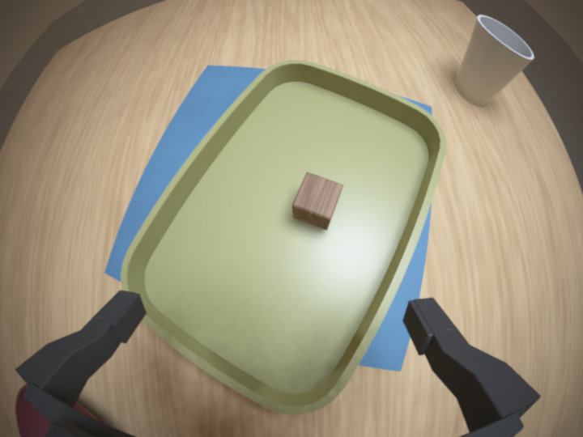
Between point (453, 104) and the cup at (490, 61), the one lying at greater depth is point (453, 104).
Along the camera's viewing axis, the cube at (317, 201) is 16.4 centimeters out.
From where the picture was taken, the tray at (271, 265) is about 17.9 centimeters away.
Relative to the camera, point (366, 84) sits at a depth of 19.9 centimeters.
